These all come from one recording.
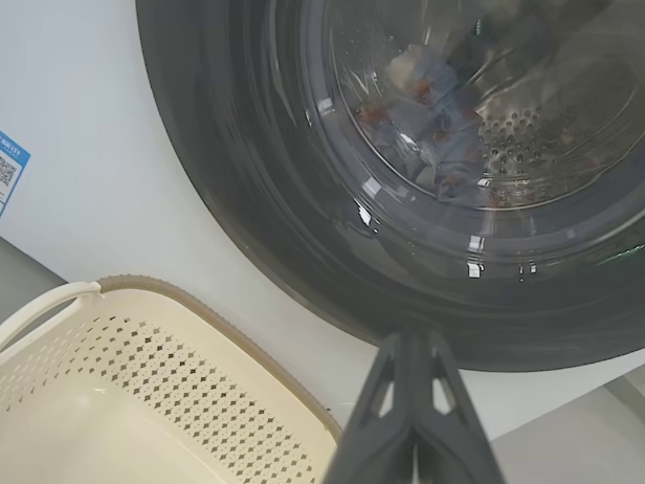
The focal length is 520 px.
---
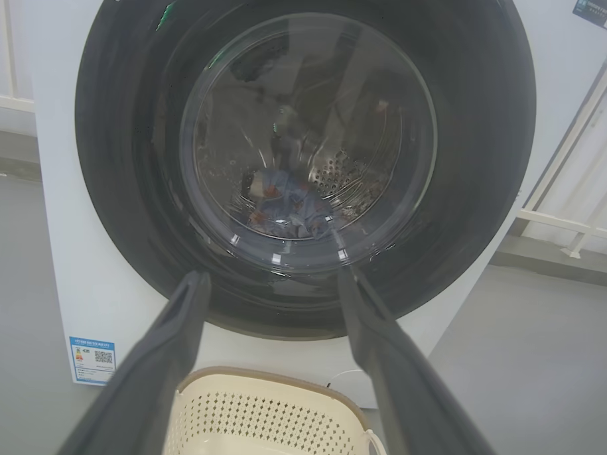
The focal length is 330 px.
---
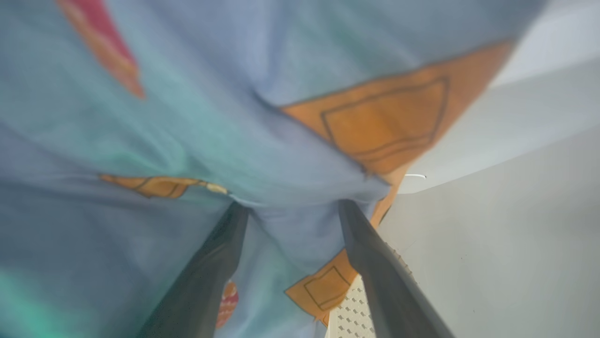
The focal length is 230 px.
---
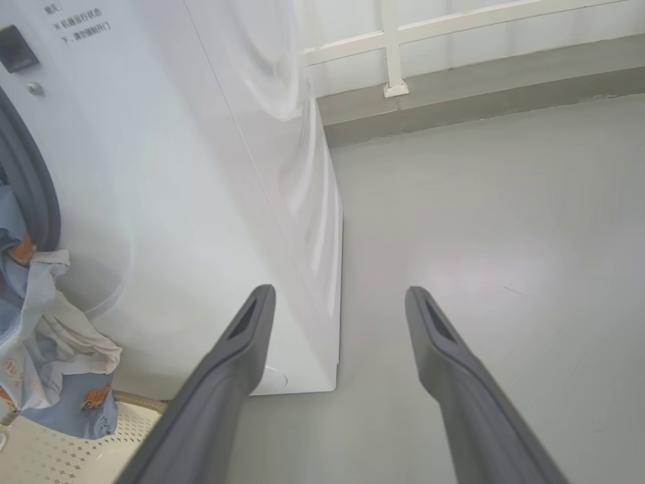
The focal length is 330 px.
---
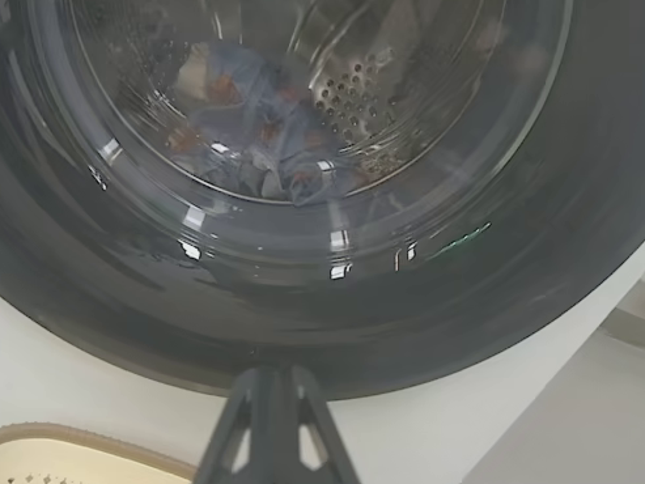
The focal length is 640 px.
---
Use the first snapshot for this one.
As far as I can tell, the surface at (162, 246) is 19.8 inches from the camera.
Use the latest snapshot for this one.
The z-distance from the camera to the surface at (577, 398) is 45.1 inches.
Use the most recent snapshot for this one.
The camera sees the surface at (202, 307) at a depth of 16.1 inches.
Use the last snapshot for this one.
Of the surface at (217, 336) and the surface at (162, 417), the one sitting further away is the surface at (162, 417).
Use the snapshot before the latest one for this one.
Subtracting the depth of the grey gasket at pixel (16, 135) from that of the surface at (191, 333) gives 5.2 inches.
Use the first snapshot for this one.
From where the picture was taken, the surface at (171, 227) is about 19.2 inches away.
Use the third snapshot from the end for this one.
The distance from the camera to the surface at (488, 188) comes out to 17.1 inches.
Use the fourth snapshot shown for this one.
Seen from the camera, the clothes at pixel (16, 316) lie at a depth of 10.8 inches.
